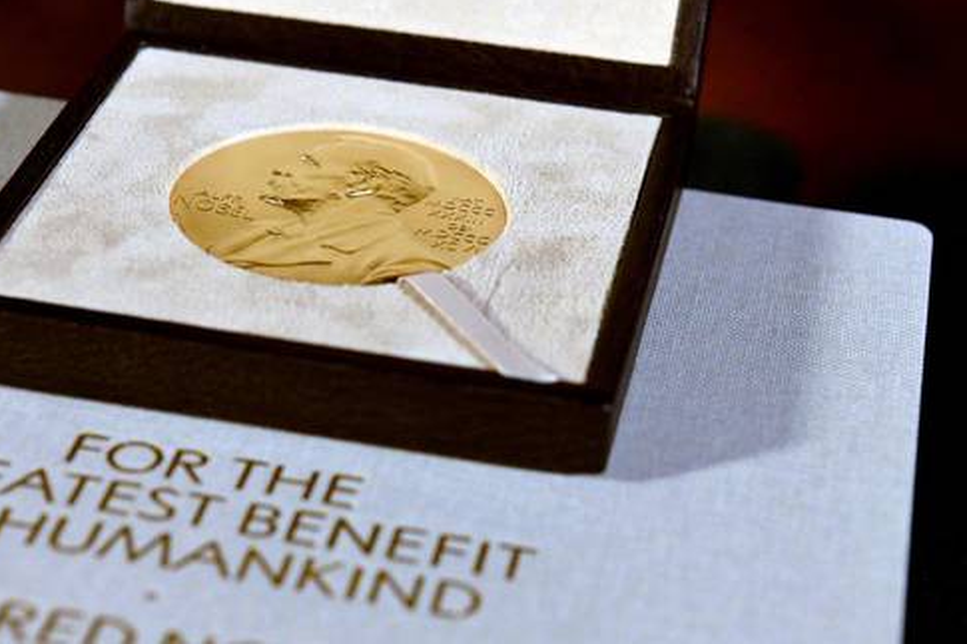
Kindly provide the distance between the cream cushion insert seen at (240, 96) and the gold medal seen at (337, 204). Answer in mm.
41 millimetres
Kindly provide the distance between the white strip beneath medal seen at (475, 327) and the spot at pixel (298, 515). Answer in mm.
48 millimetres
Kindly provide the distance between the spot at pixel (443, 341) and the spot at pixel (230, 501). Answer in mm.
49 millimetres
If I'm looking through this camera, how far away is the spot at pixel (443, 341), in mm?
556 millimetres
Does the white strip beneath medal seen at (475, 327) fall at a range of less than 300 millimetres from the camera?
no
